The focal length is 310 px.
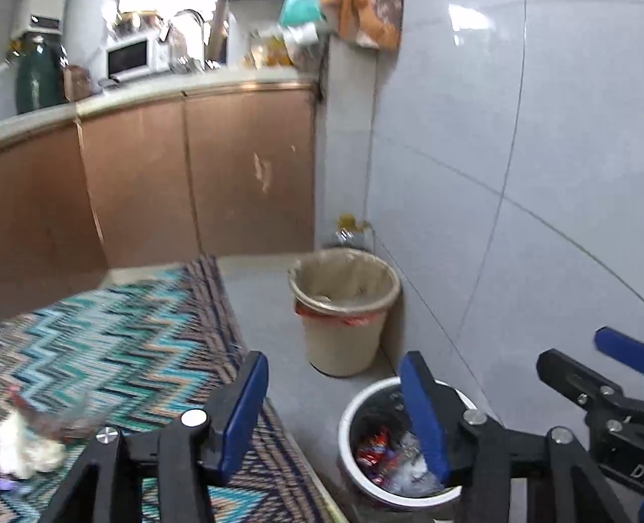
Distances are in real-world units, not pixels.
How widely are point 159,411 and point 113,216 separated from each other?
1.075 meters

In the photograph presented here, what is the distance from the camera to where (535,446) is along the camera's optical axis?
5.8 cm

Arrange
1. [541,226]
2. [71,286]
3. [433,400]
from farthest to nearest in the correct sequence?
[71,286] > [541,226] > [433,400]

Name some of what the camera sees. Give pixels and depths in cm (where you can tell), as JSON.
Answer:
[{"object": "zigzag tablecloth", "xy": [127, 340], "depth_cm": 30.5}, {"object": "wrapper", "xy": [31, 446]}, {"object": "microwave", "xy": [129, 56], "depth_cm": 108.5}, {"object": "yellow-capped bottle", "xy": [351, 228], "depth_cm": 91.7}, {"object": "beige bin", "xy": [344, 313], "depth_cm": 66.2}, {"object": "tiled wall", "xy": [566, 163], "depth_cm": 26.0}]

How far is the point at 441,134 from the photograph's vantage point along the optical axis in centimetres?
52.3

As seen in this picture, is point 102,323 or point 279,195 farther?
point 279,195

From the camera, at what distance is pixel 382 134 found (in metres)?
0.800

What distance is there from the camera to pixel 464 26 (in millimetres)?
372

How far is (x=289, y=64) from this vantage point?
1210 mm

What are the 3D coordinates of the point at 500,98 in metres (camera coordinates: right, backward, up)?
(0.252, -0.347, 0.239)

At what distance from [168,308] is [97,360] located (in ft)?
0.379

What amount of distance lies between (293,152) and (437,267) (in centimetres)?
68.9

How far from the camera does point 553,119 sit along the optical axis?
264 mm

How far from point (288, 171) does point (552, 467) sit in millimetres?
1114

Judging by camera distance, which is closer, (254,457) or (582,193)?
(254,457)

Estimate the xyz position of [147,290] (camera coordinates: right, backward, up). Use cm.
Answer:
(-24.1, -38.0, -3.7)

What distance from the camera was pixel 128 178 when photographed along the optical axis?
37.71 inches

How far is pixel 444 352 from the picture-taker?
0.577 metres
